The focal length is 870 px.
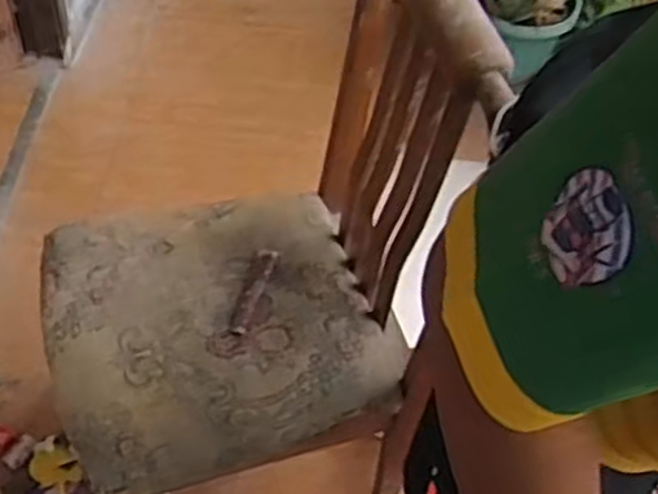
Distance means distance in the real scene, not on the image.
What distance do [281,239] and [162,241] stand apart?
6.62 inches

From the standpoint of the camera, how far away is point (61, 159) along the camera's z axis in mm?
1779

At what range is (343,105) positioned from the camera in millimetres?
1168

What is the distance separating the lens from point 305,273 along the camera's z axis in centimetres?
119.9

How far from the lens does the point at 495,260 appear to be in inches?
14.79

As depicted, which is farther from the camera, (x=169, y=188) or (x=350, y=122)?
(x=169, y=188)

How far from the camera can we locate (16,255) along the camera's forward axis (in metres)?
1.595

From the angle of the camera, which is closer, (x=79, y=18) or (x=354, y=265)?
(x=354, y=265)

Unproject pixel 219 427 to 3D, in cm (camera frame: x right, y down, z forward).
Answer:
(-13.6, 22.2, 105.5)

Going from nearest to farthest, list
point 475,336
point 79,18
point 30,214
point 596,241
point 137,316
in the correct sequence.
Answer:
point 596,241
point 475,336
point 137,316
point 30,214
point 79,18

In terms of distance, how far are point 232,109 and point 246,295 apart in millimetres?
787

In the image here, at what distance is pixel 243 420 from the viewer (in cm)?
106.3

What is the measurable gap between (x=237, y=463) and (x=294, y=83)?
3.336 ft

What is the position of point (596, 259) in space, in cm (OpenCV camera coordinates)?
(9.6, 0.5, 32.5)

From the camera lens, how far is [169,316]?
1128mm

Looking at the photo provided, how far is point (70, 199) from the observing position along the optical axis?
5.683 ft

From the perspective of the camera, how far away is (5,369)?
147.3 centimetres

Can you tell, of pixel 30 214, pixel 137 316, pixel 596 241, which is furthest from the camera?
pixel 30 214

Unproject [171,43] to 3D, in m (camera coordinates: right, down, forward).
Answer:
(-0.352, -0.450, 1.932)

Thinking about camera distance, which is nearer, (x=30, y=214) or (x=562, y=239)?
(x=562, y=239)

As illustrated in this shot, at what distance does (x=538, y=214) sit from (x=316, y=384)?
0.765m

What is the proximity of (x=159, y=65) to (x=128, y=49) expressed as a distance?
0.080 m
